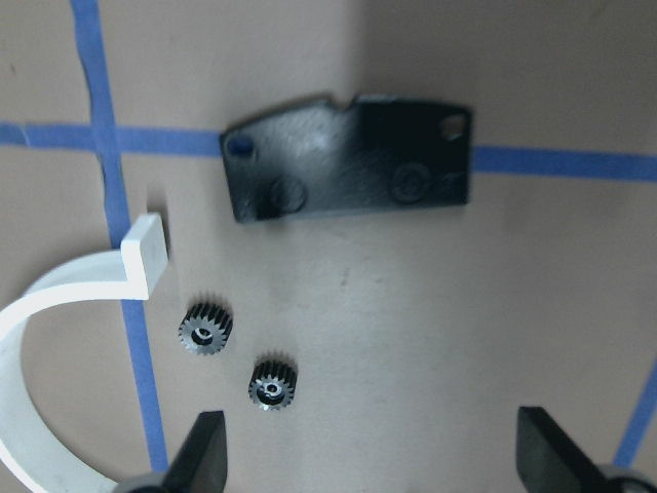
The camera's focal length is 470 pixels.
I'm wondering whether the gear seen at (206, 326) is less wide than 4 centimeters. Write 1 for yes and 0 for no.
1
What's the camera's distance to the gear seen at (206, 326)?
Measured from the camera, the gear seen at (206, 326) is 23.2 centimeters away.
